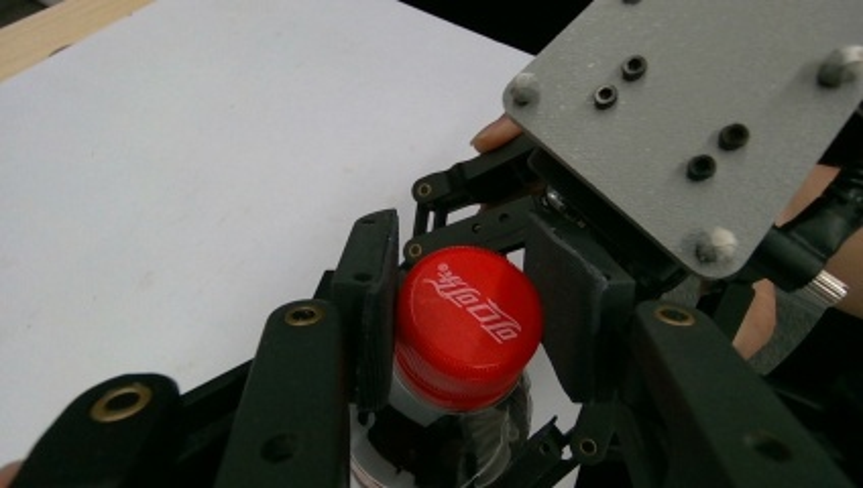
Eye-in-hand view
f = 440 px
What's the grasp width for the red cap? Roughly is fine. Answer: Probably around 3cm.
